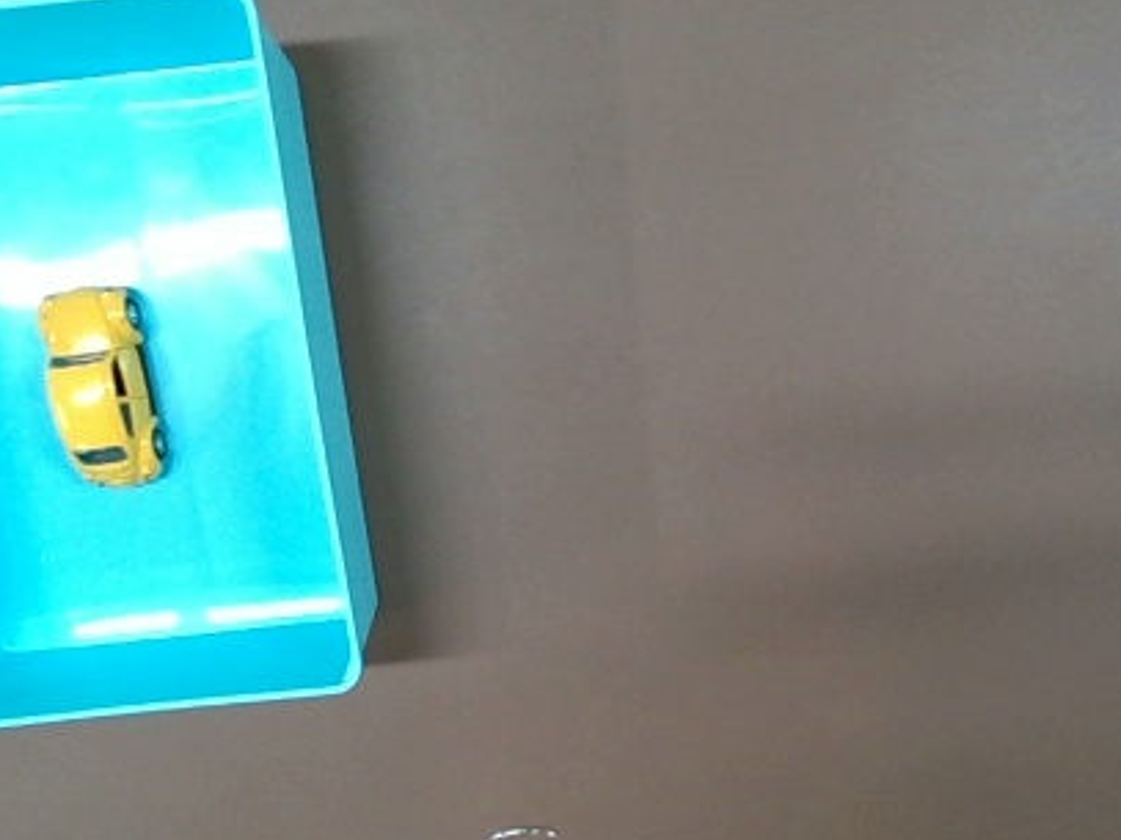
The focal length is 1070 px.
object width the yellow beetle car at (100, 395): 5 cm
